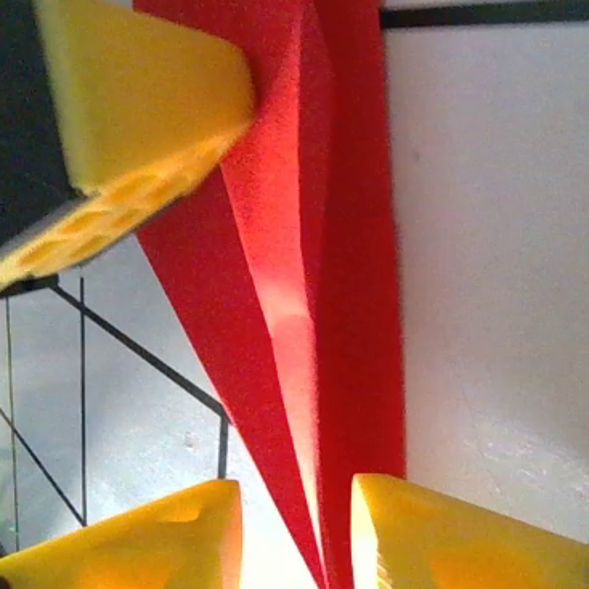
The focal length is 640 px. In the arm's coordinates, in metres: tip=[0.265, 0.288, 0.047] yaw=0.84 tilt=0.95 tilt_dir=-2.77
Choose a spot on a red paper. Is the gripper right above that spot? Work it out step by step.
Red paper: pixel (275, 260)
Where the gripper would land: (452, 450)
Gap right in the image: about -0.031 m
Gap up in the image: about 0.036 m
Image right, in the arm's axes = (cos(yaw), sin(yaw)) = (cos(0.84), sin(0.84)) = (0.667, 0.745)
Image up, in the arm's axes = (-sin(yaw), cos(yaw)) = (-0.745, 0.667)
Move = gap right * image right + gap up * image up = -0.031 * (0.667, 0.745) + 0.036 * (-0.745, 0.667) = (-0.047, 0.001) m
Target = tip + move = (0.265, 0.288) + (-0.047, 0.001) = (0.218, 0.289) m
Distance to move = sqrt((-0.047)^2 + 0.001^2) = 0.047 m
Lined up (within 0.02 m)? 0.047 >= 0.02, so no
